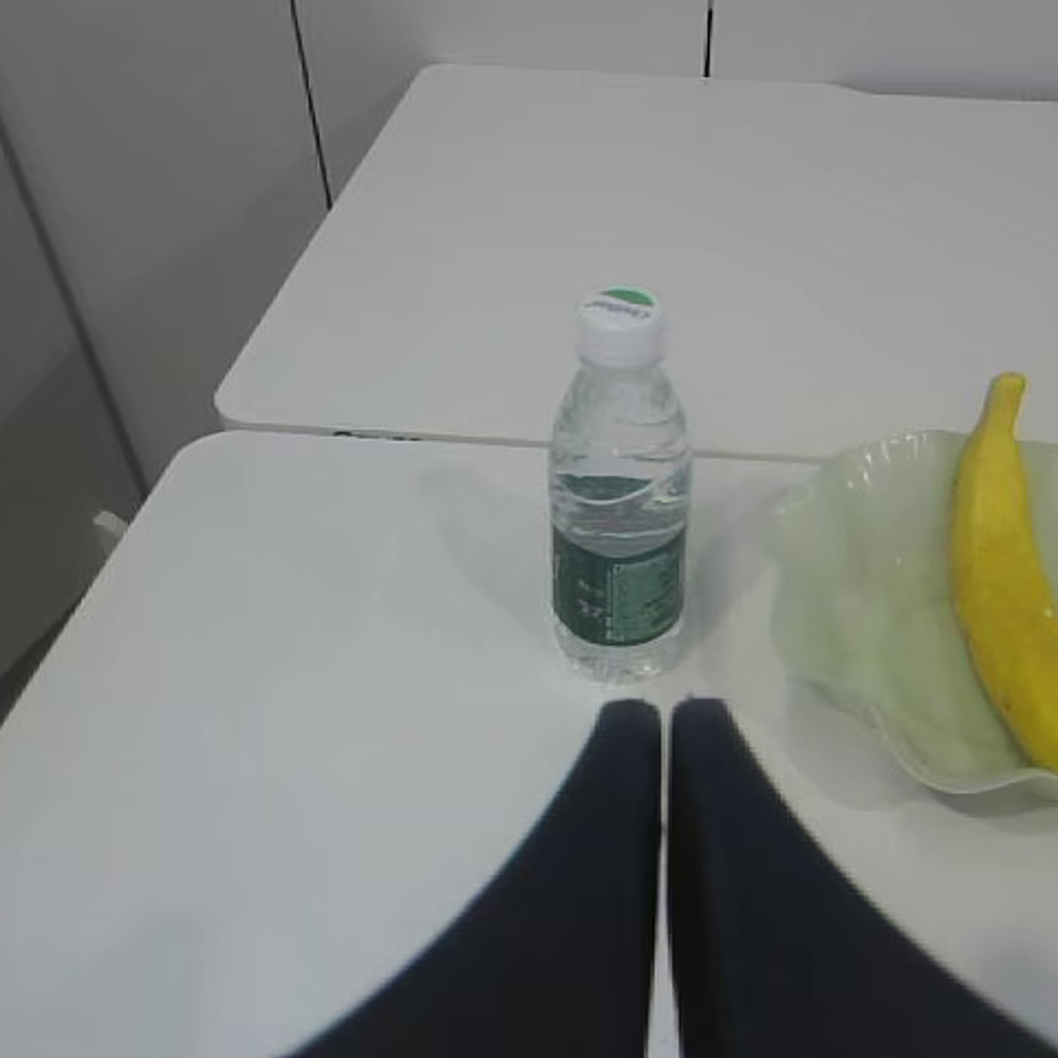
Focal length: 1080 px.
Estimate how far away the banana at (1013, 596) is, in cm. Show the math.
True size ≈ 4.3 cm
Edges: (955, 612), (1053, 586)
Size in pixels = sqrt((1053 - 955)^2 + (612 - 586)^2) = 101 px
Depth = focal length * true size / size in pixels = 1080 * 4.3 / 101 = 46.0 cm
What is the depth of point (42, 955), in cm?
38.1
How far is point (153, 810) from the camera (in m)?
0.426
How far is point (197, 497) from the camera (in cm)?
57.0
